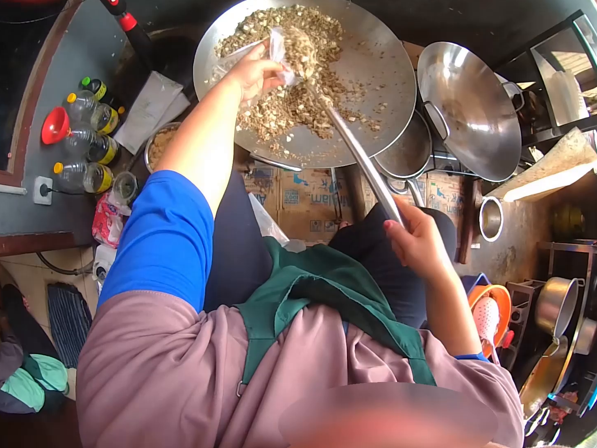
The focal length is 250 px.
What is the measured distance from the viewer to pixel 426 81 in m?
0.722

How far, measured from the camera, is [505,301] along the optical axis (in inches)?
31.74

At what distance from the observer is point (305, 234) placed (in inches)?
33.99

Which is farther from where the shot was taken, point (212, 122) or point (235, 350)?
point (212, 122)

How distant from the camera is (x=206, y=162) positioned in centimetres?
30.8

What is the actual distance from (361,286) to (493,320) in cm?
75.8

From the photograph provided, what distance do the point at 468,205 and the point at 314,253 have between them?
0.750 metres

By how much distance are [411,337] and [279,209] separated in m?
0.643

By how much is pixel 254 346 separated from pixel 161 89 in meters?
0.925

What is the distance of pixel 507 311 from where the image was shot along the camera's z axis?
2.640 feet

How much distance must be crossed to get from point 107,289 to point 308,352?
18.2 centimetres

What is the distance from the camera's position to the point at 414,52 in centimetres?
89.3

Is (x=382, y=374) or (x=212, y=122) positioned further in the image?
(x=212, y=122)

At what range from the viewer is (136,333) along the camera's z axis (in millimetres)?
133

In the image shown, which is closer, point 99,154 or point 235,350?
point 235,350

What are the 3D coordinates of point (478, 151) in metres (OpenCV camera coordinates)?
(0.719, -0.284, 0.793)

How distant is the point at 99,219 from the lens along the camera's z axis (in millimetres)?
677

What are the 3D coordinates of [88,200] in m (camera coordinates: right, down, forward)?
(-0.743, -0.079, 0.668)

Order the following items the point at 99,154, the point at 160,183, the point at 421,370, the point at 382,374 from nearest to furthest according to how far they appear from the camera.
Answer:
the point at 382,374, the point at 421,370, the point at 160,183, the point at 99,154

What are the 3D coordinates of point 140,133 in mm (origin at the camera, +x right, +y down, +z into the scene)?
(-561, -321, 733)

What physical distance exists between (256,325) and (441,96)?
94.1 centimetres

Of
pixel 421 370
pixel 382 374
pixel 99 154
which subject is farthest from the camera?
pixel 99 154

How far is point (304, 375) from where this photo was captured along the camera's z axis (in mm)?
174
